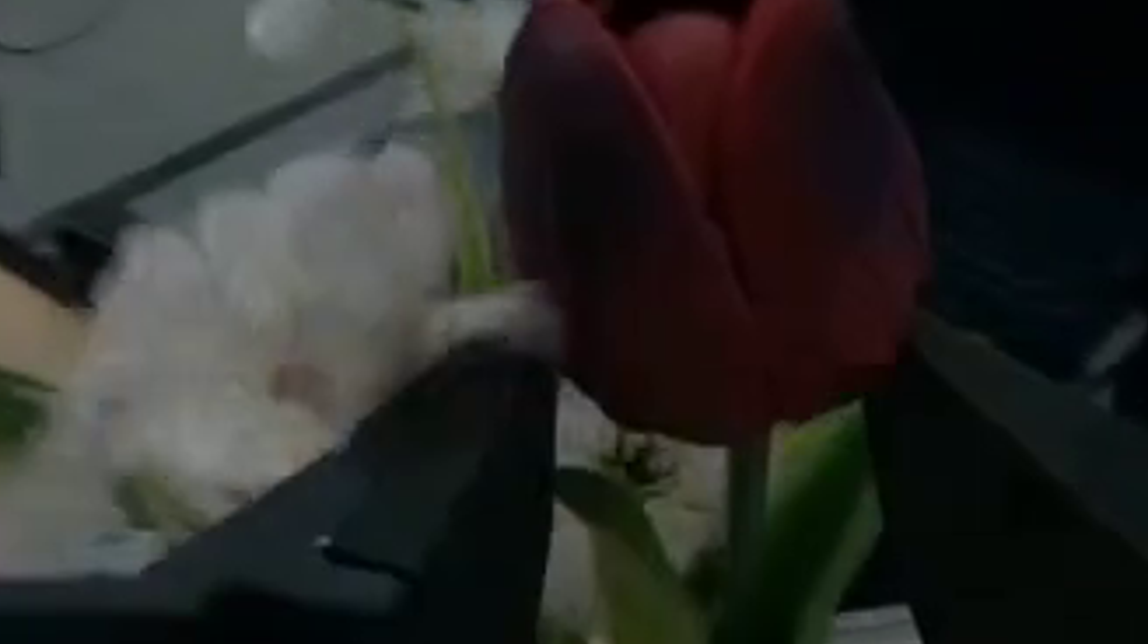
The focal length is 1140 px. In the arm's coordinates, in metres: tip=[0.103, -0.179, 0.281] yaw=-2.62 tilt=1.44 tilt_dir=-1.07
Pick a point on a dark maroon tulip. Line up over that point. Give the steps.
Dark maroon tulip: pixel (701, 155)
Spot straight below the gripper: (728, 363)
Error right in the image: about -0.007 m
Error up in the image: about -0.008 m (measured in the arm's xy plane; from this camera angle, the point appears above the landing spot)
Image right, in the arm's axes = (cos(yaw), sin(yaw)) = (cos(-2.62), sin(-2.62)) = (-0.867, -0.498)
Image up, in the arm's axes = (-sin(yaw), cos(yaw)) = (0.498, -0.867)
Move = error right * image right + error up * image up = -0.007 * (-0.867, -0.498) + (-0.008) * (0.498, -0.867) = (0.002, 0.010) m
New position = tip + move = (0.103, -0.179) + (0.002, 0.010) = (0.105, -0.169) m
Length of the move = sqrt(0.002^2 + 0.010^2) = 0.010 m
Lined up to begin with (within 0.02 m)? 0.010 < 0.02, so yes
